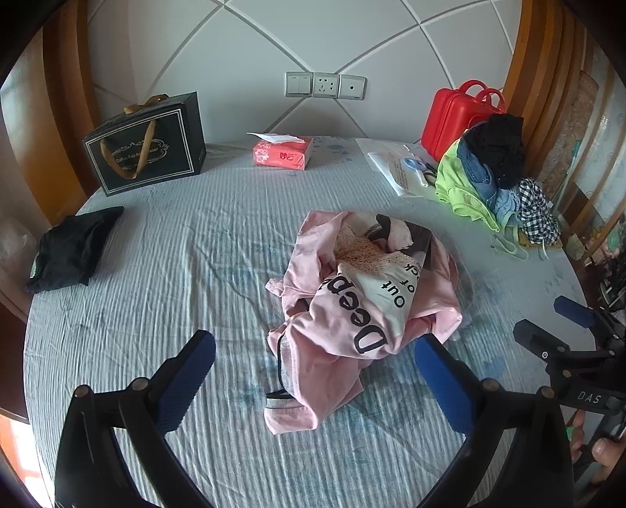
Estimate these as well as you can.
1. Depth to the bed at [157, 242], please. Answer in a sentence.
In this image, the depth of the bed at [157, 242] is roughly 36.2 centimeters.
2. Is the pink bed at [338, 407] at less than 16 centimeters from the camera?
I can't answer that: there isn't a pink bed in the photo.
